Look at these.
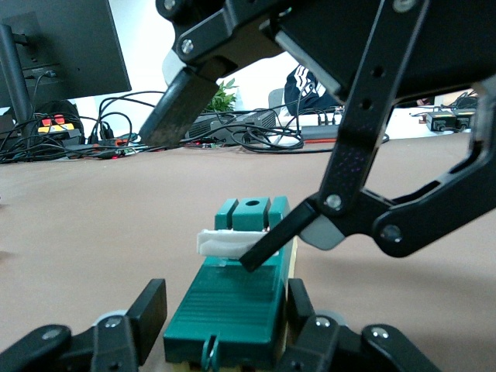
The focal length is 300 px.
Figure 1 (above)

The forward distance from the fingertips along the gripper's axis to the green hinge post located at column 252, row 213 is 0.011 m.
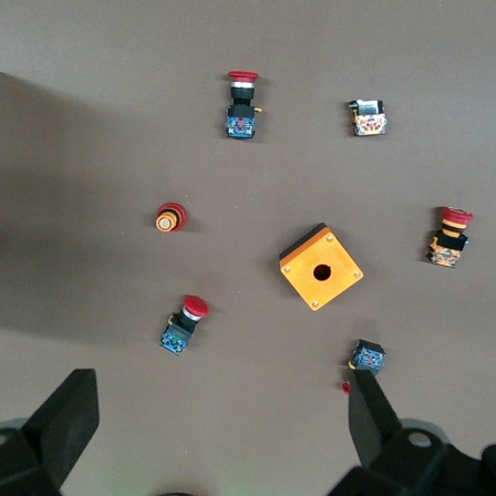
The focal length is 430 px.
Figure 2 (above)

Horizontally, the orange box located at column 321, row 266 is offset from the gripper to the right.
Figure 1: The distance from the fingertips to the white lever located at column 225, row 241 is 0.044 m.
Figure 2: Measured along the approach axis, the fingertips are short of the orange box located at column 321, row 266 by 0.374 m.
